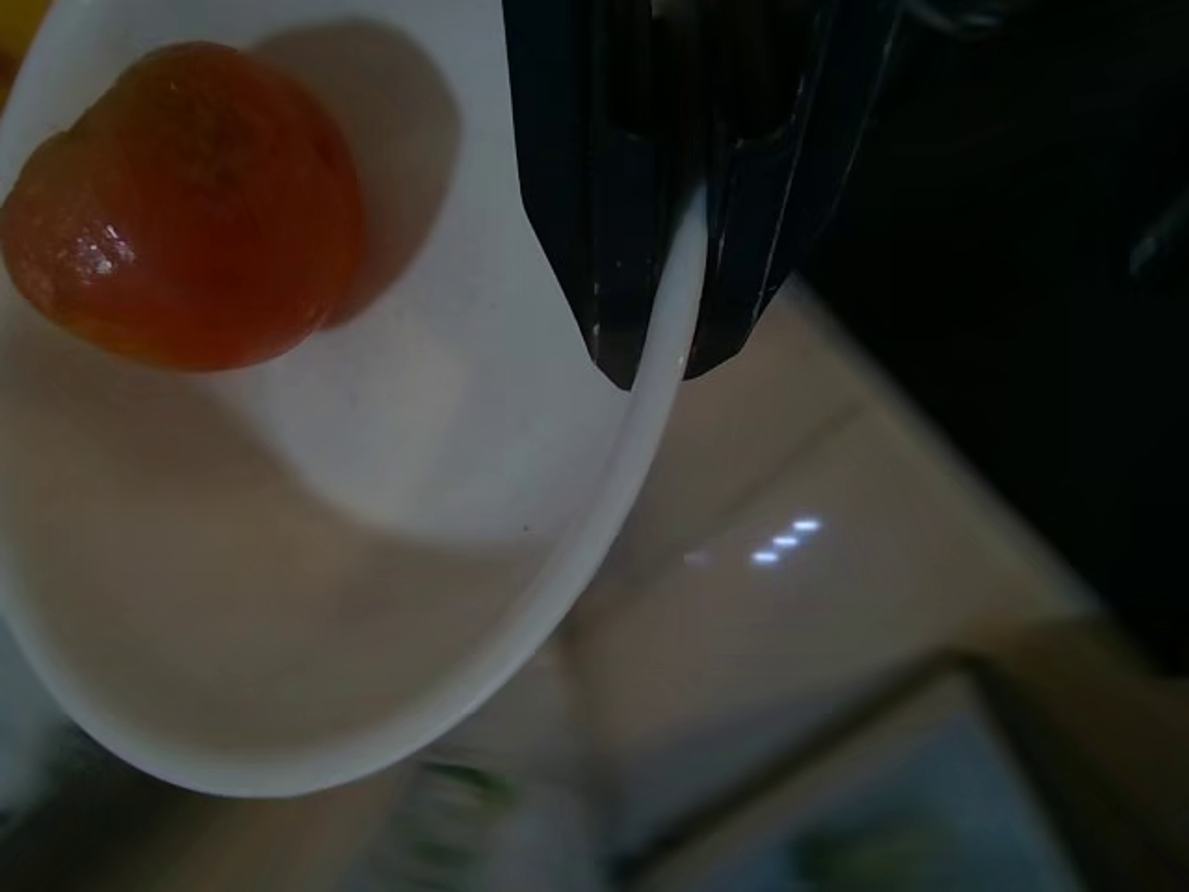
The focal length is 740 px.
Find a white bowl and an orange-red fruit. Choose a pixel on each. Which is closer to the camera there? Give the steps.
White bowl: pixel (277, 595), depth ≈ 13.6 cm
Orange-red fruit: pixel (184, 205), depth ≈ 11.2 cm
Comparison: 11.2 < 13.6
Closer: orange-red fruit
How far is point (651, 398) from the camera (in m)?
0.079
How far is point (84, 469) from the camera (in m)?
0.145
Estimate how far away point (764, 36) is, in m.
0.062
